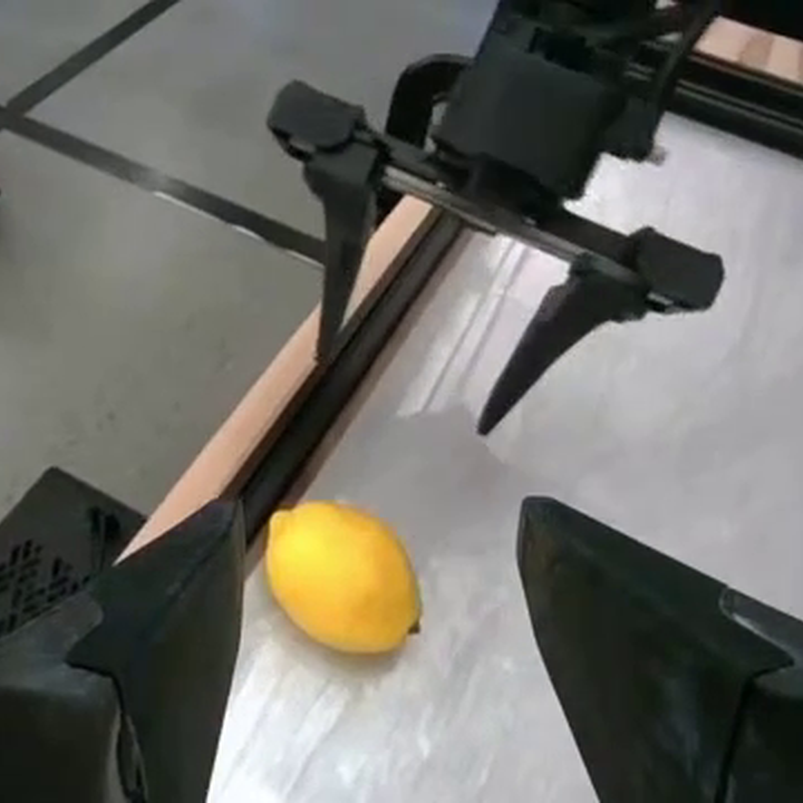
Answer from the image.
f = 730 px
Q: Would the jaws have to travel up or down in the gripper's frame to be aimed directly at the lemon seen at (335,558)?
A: Down.
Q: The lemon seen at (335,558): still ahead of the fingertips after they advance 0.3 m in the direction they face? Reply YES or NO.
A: NO.
